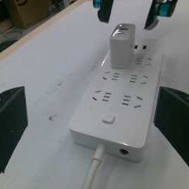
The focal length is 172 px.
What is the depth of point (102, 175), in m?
0.18
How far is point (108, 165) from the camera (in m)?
0.19
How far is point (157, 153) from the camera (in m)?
0.19
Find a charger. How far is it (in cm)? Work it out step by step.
Location: (121, 47)
Opposite edges: (122, 23), (122, 68)
Apparent size = 68 − 23 = 45 px
Real size ≈ 6.4 cm
Distance from the camera = focal length × real size / apparent size = 172 × 6.4 / 45 = 24.5 cm
